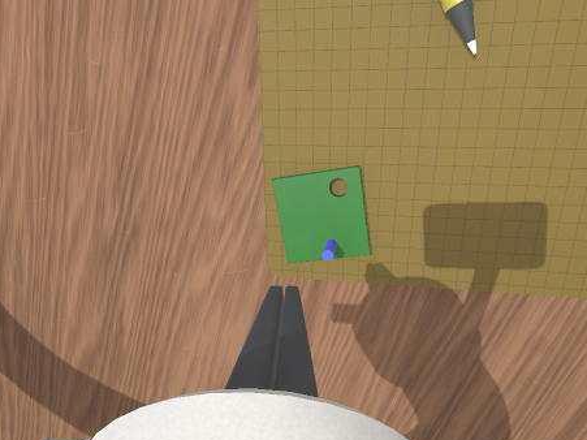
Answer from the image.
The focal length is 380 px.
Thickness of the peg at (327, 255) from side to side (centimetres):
0.8
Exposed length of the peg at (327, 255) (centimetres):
2.6
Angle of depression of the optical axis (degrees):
71
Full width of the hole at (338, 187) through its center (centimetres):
1.4
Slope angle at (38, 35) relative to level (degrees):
0
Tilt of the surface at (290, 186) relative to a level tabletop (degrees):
0
